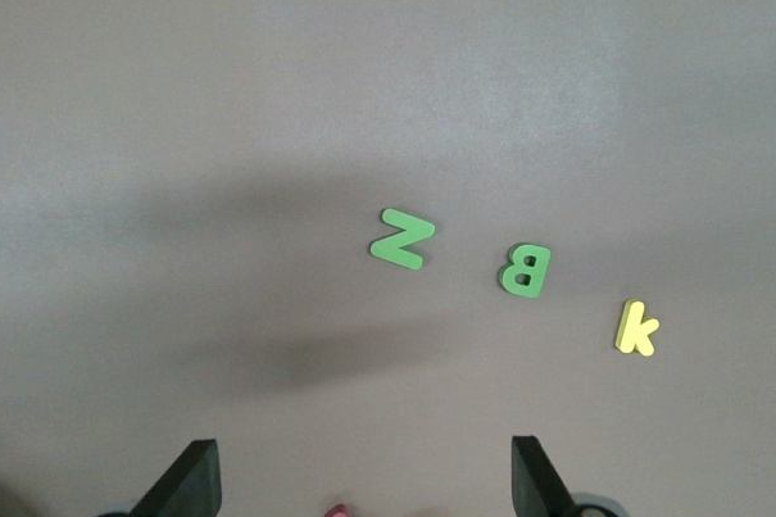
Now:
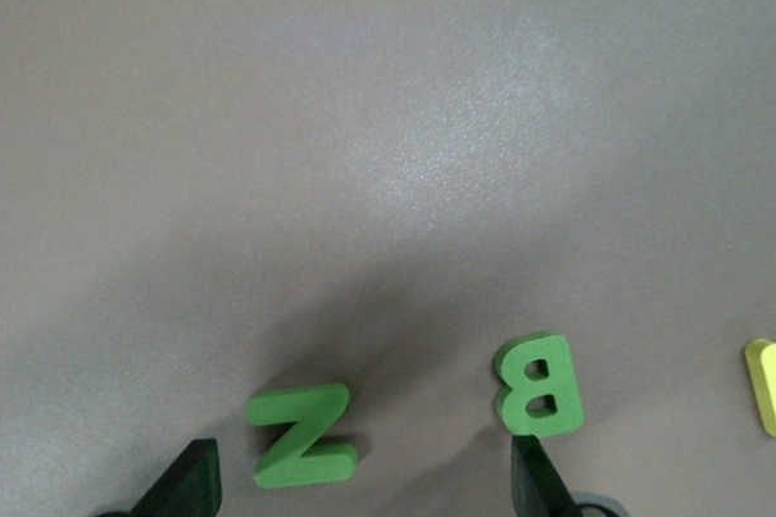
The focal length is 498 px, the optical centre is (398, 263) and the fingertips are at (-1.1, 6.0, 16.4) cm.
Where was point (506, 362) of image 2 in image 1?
[516, 250]
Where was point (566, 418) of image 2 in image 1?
[531, 290]
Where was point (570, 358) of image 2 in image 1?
[547, 262]
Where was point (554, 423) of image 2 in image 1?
[524, 290]
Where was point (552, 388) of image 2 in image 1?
[532, 272]
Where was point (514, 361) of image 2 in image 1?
[521, 251]
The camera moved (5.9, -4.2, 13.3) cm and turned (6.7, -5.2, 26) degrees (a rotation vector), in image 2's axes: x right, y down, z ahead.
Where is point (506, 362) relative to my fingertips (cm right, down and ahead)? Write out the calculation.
Match in image 1: (516, 250)
Lens distortion: small
With the camera's turn undone = (516, 250) rotated by (-6.7, 5.2, -26) degrees = (558, 245)
Disparity in y = 245 - 362 = -117 px
Pixels from centre = 245 - 263 = -18 px
Depth = (focal length * move down - pixels from centre * move ahead) / disparity = (498 * (-4.2) - (-18) * 13.3) / (-117) = (-2091.6 - (-239.4)) / (-117) = -1852.2 / (-117) = 15.8 cm
Right of the camera = (x - centre x) * depth / focal length = (506 - 398) * 15.8 / 498 = 3.4 cm
Down from the camera = (y - centre y) * depth / focal length = (362 - 263) * 15.8 / 498 = 3.1 cm
Offset = (right, down, depth) - fingertips = (3.4, 3.1, 15.8) - (-1.1, 6.0, 16.4) = (4.5, -2.9, -0.6) cm
Between the fingers? no
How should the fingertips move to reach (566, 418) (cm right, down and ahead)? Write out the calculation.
Match in image 1: (531, 290)
Lens distortion: small
With the camera's turn undone = (531, 290) rotated by (-6.7, 5.2, -26) degrees = (592, 275)
Disparity in y = 275 - 418 = -143 px
Pixels from centre = 275 - 263 = 12 px
Depth = (focal length * move down - pixels from centre * move ahead) / disparity = (498 * (-4.2) - 12 * 13.3) / (-143) = (-2091.6 - 159.6) / (-143) = -2251.2 / (-143) = 15.7 cm
Right of the camera = (x - centre x) * depth / focal length = (566 - 398) * 15.7 / 498 = 5.3 cm
Down from the camera = (y - centre y) * depth / focal length = (418 - 263) * 15.7 / 498 = 4.9 cm
Offset = (right, down, depth) - fingertips = (5.3, 4.9, 15.7) - (-1.1, 6.0, 16.4) = (6.4, -1.1, -0.7) cm
Between the fingers? no
